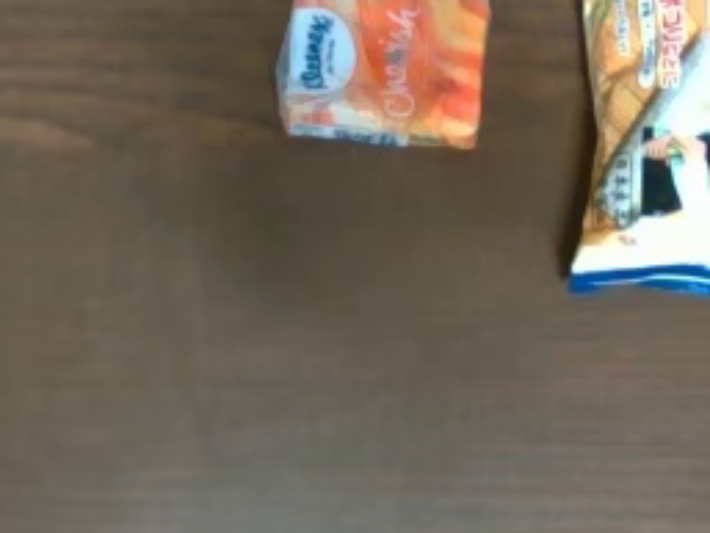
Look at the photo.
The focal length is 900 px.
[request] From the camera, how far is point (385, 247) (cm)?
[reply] I'd estimate 34.8cm.
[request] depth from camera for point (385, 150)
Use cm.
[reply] 35.5cm from the camera.
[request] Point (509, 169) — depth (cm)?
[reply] Point (509, 169) sits about 35.5cm away.
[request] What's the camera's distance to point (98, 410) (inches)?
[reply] Looks like 13.1in.
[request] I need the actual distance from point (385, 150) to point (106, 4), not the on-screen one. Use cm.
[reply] 12.8cm or so.
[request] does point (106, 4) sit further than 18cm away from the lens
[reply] Yep
